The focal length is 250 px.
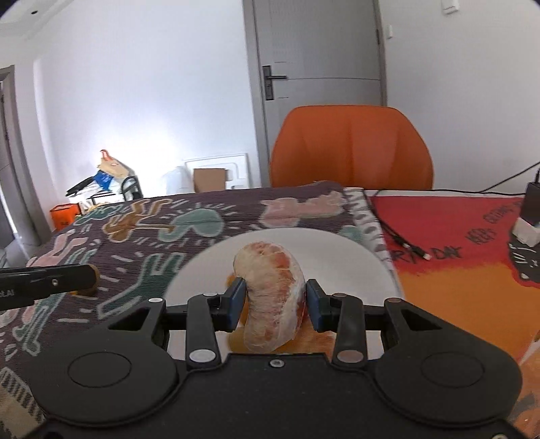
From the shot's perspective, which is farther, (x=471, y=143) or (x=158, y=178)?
(x=158, y=178)

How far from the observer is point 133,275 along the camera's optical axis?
0.962 feet

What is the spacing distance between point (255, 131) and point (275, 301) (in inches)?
63.84

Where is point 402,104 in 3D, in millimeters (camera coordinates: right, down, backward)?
(721, -682, -1208)

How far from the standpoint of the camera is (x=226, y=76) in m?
1.428

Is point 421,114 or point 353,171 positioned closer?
point 353,171

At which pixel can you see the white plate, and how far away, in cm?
(354, 260), 24.3 cm

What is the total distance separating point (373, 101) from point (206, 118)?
1135 mm

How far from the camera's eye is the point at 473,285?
22.9cm

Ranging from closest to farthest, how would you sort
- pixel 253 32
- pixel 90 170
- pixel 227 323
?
pixel 227 323
pixel 253 32
pixel 90 170

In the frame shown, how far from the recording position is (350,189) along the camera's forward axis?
47.1 centimetres

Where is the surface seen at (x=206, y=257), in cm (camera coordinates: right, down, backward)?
(-7.6, 3.7, -26.3)

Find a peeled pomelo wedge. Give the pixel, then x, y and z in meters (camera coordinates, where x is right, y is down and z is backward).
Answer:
[273,297], at (-0.002, 0.037, -0.123)

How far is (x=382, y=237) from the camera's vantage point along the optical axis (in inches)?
12.06

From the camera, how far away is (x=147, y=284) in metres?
0.276

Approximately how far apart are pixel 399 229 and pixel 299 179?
1.267 feet

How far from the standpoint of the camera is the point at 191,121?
1.582 m

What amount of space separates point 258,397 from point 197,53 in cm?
183.0

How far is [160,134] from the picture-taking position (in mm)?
1633
